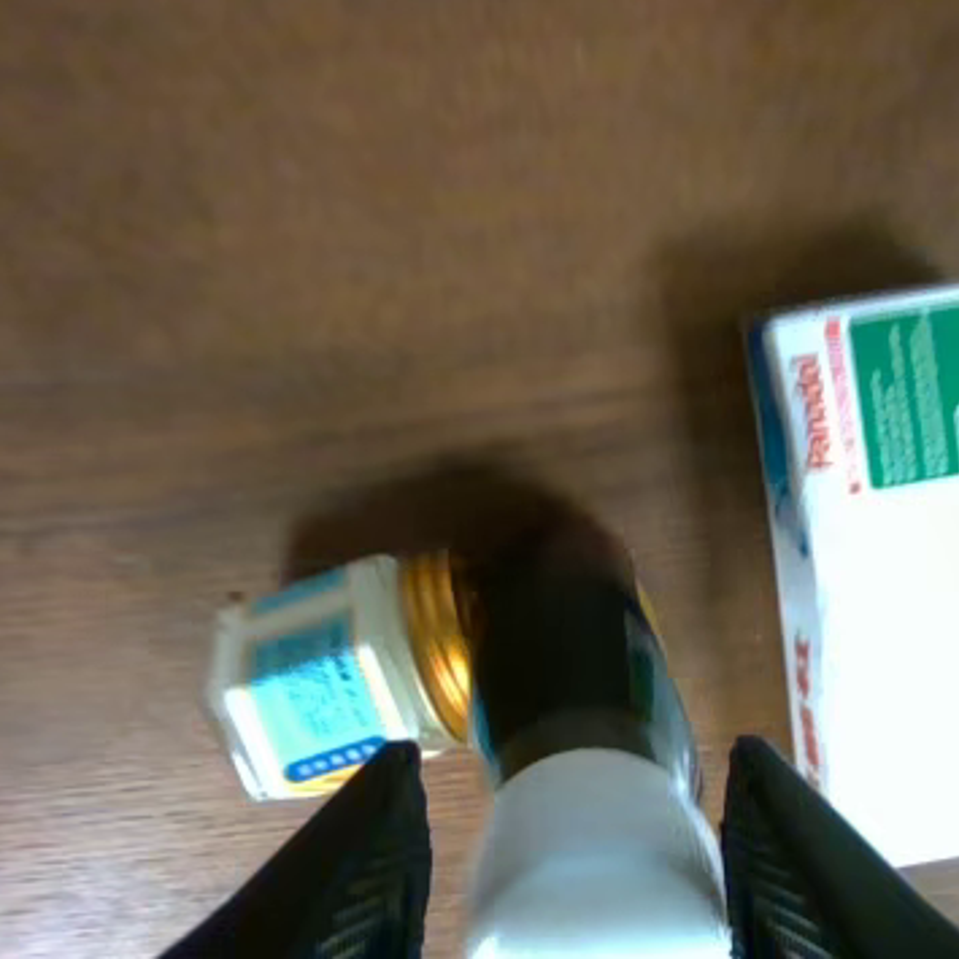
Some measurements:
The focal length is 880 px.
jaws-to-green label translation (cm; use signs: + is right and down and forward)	(6.9, -1.9, 9.1)
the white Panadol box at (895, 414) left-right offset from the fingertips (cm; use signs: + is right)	6.1
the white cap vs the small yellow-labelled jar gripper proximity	white cap
